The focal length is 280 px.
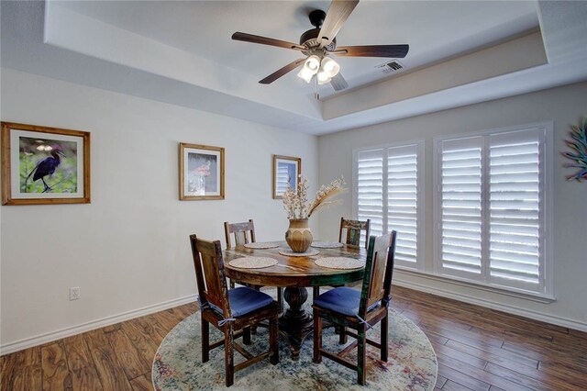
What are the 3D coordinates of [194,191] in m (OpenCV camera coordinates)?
(-1.24, -0.05, 3.55)

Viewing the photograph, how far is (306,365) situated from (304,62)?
7.61 feet

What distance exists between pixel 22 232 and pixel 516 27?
15.0 ft

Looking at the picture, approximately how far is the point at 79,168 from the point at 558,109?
15.9 feet

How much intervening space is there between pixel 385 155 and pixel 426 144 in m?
0.60

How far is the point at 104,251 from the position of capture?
2896mm

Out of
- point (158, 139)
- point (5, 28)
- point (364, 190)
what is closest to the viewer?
point (5, 28)

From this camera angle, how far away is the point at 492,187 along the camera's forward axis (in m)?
3.25

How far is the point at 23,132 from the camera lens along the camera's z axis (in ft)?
8.03

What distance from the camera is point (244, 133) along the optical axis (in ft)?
13.3

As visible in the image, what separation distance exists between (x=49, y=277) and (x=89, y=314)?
20.3 inches

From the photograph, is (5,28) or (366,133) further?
(366,133)

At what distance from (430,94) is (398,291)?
253 cm

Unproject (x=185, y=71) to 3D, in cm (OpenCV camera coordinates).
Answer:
(-106, -122, 278)

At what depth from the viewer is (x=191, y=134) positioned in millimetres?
3529

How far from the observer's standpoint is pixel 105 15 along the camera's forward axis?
2.21 metres

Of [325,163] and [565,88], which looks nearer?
[565,88]

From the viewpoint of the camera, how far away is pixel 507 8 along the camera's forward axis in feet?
6.89

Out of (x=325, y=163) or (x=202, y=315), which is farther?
(x=325, y=163)

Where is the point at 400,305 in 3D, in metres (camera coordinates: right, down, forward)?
(1.27, 1.30, 3.35)

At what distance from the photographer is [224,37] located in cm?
251

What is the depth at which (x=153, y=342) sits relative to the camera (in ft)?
8.27

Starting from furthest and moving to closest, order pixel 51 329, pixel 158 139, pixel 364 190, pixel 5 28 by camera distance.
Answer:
1. pixel 364 190
2. pixel 158 139
3. pixel 51 329
4. pixel 5 28
